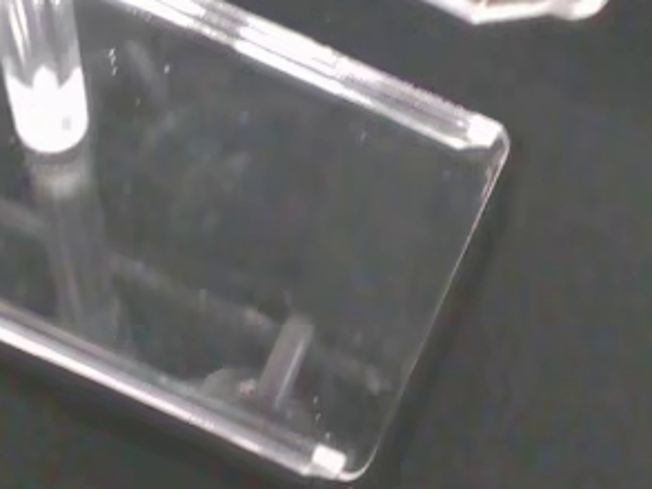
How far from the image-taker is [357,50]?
339 millimetres

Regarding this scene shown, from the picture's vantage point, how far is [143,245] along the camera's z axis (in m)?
0.314

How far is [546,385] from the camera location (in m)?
0.310

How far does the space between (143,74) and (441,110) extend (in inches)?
2.87

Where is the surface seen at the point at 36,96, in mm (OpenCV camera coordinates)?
(-68, -35, 325)

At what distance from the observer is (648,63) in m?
0.347

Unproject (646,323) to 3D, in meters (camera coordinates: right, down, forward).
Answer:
(0.076, 0.019, 0.319)

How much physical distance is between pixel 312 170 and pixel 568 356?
7.5cm

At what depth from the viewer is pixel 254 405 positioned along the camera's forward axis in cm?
30.2

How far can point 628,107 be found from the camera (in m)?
0.341

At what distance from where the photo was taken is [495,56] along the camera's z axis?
342 millimetres

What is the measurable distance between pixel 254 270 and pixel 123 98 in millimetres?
53

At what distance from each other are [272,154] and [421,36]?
0.051 m

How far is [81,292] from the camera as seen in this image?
30.8cm

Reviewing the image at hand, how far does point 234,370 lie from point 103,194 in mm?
52

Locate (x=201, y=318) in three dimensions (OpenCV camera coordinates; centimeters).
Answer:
(-2.8, 1.7, 30.8)

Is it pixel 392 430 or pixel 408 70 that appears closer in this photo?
pixel 392 430

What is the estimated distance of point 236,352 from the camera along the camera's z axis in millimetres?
306

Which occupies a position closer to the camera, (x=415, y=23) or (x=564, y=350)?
(x=564, y=350)

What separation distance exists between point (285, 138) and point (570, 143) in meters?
0.071

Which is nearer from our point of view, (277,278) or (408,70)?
(277,278)
